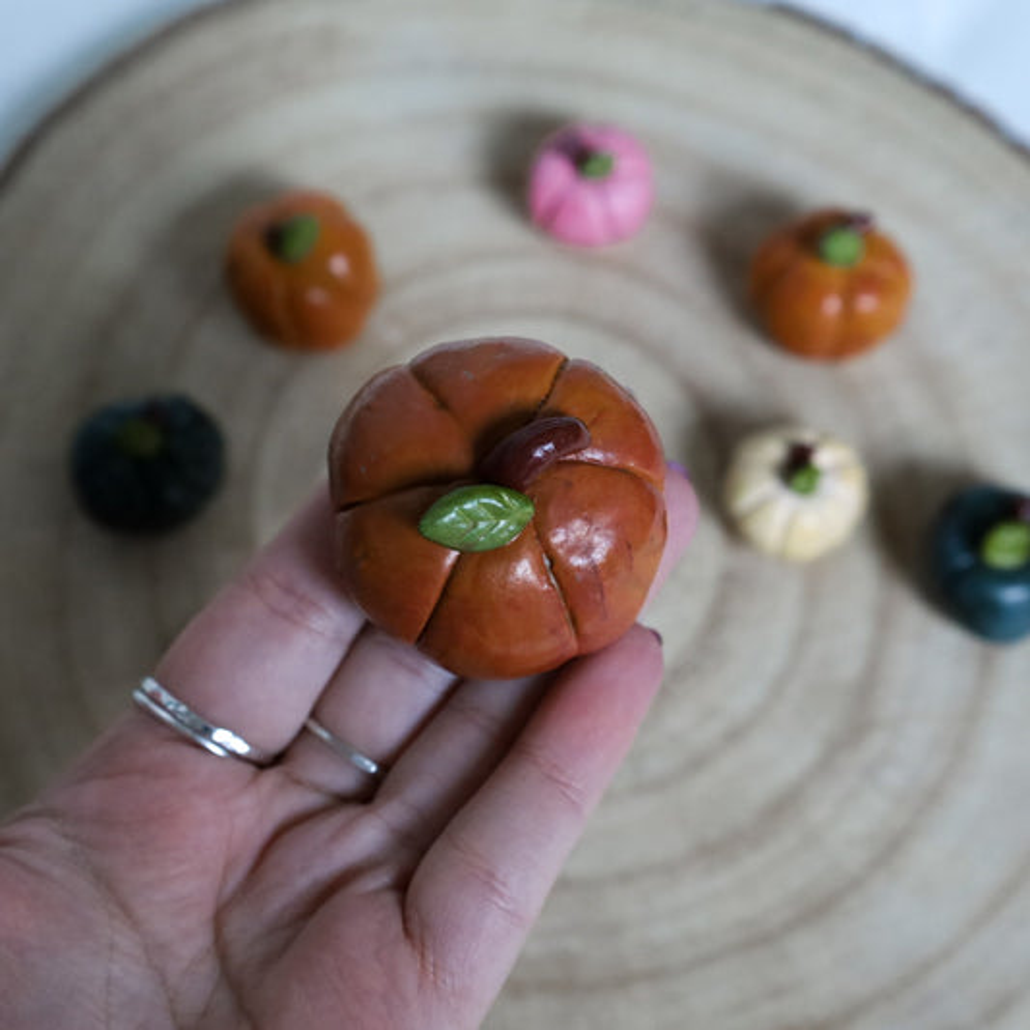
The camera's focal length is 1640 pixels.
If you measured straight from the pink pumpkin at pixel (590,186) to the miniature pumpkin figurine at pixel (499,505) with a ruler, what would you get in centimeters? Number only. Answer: 10.9
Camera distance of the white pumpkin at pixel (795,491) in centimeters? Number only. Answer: 26.5
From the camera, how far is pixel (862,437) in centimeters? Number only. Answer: 28.2
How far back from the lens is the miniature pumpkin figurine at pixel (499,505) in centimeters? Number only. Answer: 19.0
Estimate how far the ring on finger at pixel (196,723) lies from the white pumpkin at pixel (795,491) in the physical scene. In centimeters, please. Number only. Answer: 10.2
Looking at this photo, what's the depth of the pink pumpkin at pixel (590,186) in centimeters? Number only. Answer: 28.3
